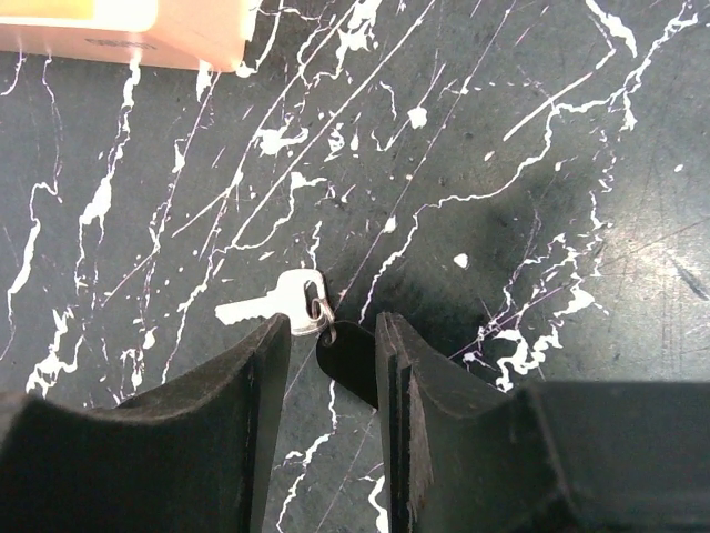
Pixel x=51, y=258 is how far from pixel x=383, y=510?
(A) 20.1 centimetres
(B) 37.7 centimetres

(A)

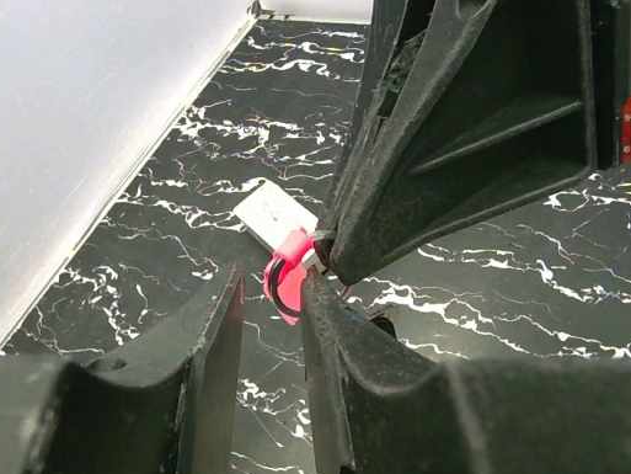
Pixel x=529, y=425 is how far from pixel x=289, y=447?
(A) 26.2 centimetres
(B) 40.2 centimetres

(B)

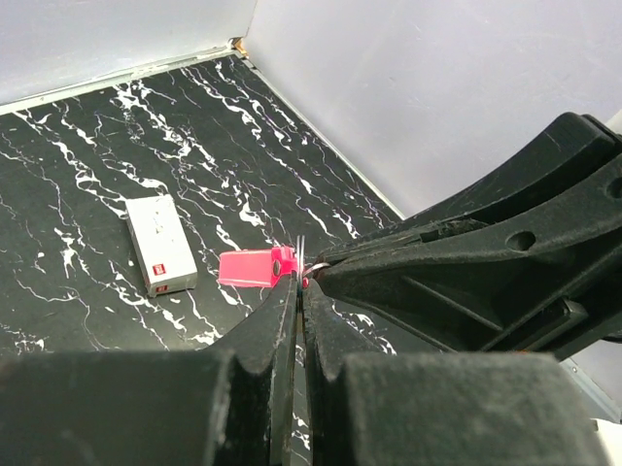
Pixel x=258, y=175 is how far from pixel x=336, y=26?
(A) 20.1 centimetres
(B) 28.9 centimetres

(B)

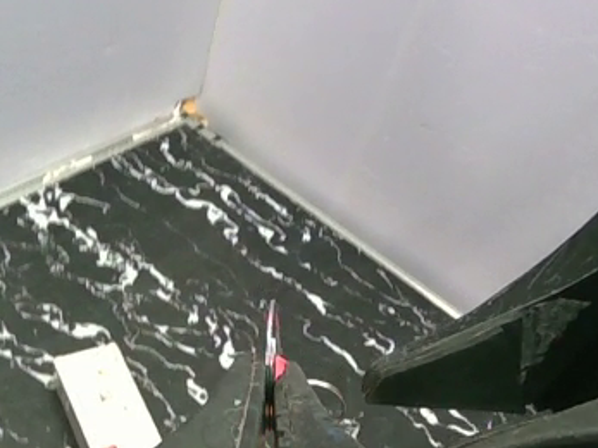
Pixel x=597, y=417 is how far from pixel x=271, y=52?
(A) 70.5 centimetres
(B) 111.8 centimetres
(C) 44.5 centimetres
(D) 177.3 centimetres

(A)

